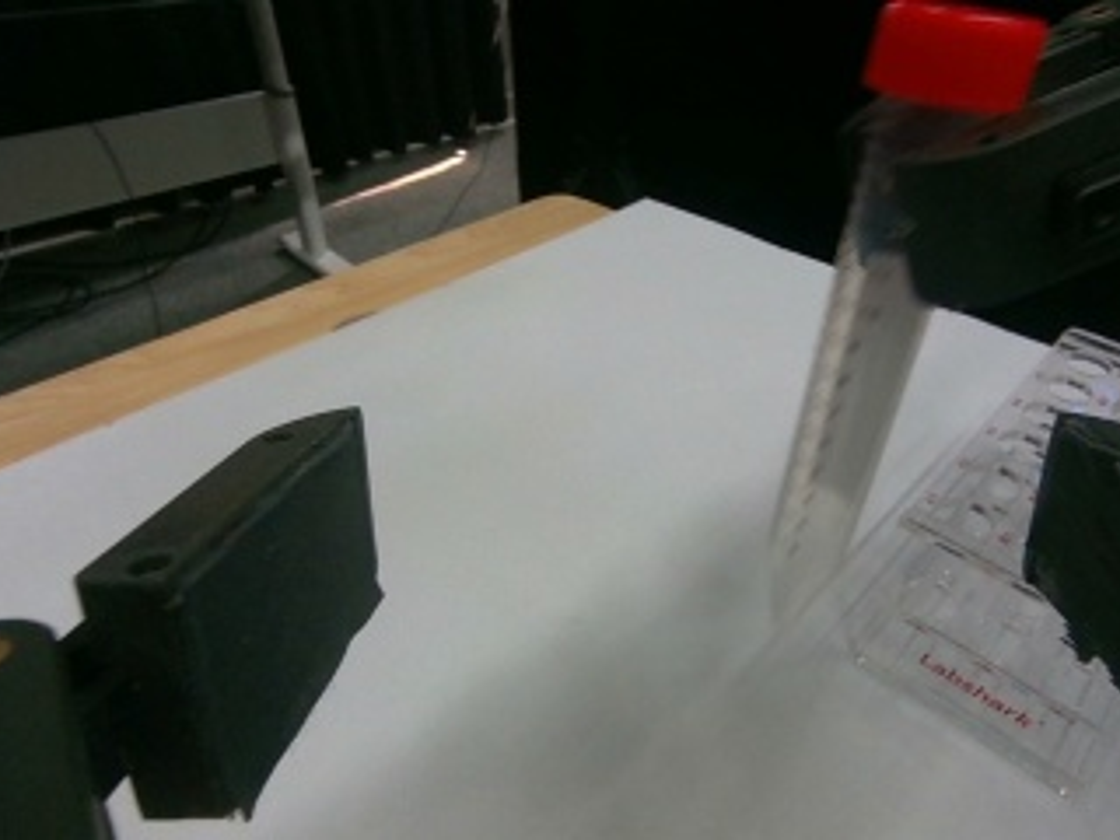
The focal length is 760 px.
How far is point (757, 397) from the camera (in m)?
0.402
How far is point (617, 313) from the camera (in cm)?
46.4
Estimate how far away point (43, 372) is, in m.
1.440
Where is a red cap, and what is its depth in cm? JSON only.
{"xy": [957, 54], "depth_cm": 10.4}
